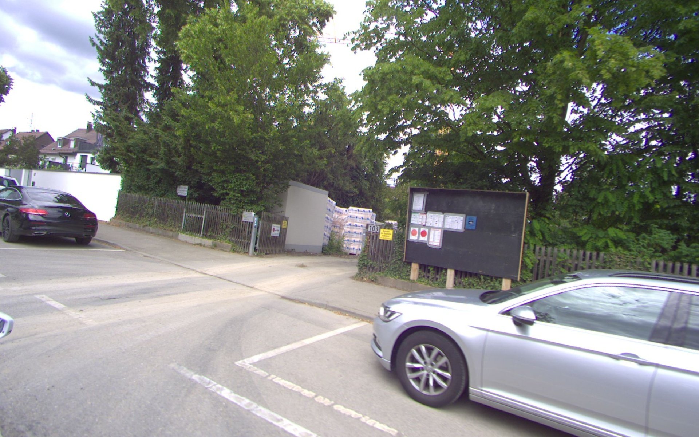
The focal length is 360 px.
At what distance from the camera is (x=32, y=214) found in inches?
342

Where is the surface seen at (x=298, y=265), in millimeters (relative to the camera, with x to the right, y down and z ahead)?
(-1519, 1034, 10364)

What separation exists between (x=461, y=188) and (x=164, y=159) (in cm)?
1095

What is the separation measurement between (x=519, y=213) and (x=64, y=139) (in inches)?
2599

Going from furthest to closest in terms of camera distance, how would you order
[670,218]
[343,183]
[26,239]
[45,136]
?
[45,136] → [343,183] → [26,239] → [670,218]

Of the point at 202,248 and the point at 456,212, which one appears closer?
the point at 456,212

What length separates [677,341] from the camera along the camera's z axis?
2558 millimetres

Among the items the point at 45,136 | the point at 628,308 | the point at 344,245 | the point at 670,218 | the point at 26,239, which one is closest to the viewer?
the point at 628,308

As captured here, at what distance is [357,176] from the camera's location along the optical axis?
101 ft

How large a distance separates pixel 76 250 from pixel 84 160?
4134 centimetres

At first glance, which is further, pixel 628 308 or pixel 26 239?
pixel 26 239

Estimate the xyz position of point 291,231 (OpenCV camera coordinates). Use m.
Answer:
(-2.38, 0.11, 14.47)

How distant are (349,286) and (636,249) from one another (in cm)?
569

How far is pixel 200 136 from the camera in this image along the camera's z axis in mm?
12334

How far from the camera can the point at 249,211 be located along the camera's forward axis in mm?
11727

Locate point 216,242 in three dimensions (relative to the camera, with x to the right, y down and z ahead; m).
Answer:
(-4.60, 0.47, 12.24)

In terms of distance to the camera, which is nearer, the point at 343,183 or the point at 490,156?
the point at 490,156

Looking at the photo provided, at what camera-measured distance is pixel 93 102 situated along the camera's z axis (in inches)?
740

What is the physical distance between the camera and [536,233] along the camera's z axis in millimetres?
7579

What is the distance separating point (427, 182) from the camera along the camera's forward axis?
10120 mm

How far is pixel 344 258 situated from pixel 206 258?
7192mm

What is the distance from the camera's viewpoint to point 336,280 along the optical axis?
8.91 metres

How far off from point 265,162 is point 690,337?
442 inches
